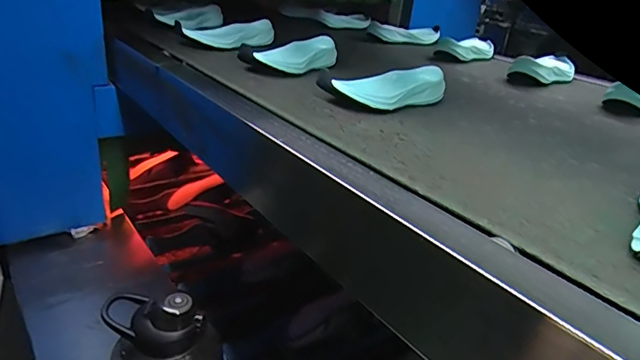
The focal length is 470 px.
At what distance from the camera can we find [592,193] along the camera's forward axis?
0.433 meters

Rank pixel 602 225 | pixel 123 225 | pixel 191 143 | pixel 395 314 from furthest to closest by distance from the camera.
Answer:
1. pixel 123 225
2. pixel 191 143
3. pixel 395 314
4. pixel 602 225

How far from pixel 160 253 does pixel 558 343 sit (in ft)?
2.900

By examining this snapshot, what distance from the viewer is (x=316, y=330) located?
848 mm

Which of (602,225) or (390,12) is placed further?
(390,12)

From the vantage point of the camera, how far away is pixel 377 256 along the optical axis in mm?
624

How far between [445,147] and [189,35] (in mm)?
522

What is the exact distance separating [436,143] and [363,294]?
24.1 centimetres

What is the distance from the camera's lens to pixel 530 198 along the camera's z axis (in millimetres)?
412

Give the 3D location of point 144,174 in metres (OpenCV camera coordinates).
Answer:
(-0.501, -0.017, 1.341)

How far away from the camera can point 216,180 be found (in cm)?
128.1

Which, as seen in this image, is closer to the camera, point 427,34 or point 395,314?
point 395,314

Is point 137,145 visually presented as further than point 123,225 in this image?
No

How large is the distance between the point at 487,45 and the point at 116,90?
0.832 metres

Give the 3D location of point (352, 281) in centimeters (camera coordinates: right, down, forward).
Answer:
(4.3, 13.7, 63.2)

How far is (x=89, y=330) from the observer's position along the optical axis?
31.23 inches

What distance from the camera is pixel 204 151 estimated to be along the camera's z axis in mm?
768

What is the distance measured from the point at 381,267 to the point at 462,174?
228mm

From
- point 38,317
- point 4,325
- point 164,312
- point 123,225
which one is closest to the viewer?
point 164,312

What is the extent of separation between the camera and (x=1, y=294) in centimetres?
96.4

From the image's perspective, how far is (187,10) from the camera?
3.366ft

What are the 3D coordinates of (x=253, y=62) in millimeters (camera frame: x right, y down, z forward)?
(-98, -173, 691)

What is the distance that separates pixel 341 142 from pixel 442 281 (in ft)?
0.884
